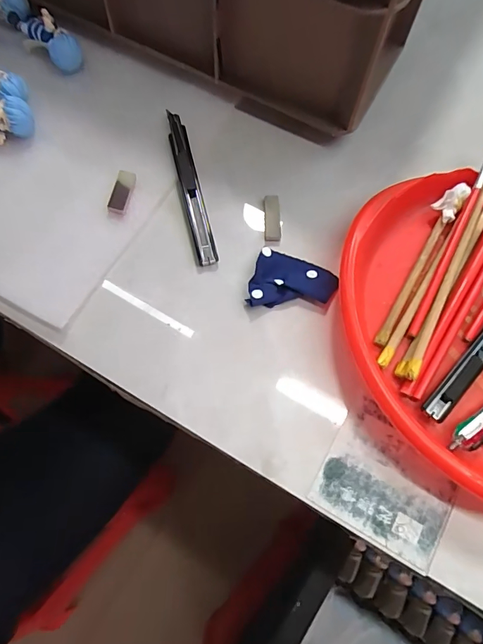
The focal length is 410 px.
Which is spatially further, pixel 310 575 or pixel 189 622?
pixel 189 622

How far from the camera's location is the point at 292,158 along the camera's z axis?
1.133ft

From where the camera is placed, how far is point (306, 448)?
0.865 feet

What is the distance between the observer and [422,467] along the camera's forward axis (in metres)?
0.26

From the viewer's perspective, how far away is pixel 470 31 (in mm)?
400

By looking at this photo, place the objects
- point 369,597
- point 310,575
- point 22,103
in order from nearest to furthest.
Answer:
point 22,103
point 310,575
point 369,597

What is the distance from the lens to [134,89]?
1.199 feet

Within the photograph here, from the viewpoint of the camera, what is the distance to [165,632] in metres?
0.87

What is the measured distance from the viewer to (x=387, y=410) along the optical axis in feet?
0.80

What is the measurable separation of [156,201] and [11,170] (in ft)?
0.40

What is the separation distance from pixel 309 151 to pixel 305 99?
39mm

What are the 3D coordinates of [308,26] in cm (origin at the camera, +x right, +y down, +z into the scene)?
(4.5, -19.8, 27.4)

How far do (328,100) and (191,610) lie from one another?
98.7cm

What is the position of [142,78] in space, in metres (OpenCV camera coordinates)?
(-0.090, -0.222, 0.372)

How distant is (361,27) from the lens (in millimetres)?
251

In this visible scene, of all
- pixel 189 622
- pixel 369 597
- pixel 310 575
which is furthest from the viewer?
pixel 189 622

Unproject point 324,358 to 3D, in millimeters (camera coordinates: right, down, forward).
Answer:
(58, 26, 286)

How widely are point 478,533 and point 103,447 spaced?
0.36m

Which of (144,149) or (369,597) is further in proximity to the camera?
(369,597)

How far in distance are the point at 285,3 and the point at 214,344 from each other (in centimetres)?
22.9

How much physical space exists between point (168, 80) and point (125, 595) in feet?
3.38

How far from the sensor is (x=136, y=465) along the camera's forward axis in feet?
1.48

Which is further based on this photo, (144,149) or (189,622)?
(189,622)
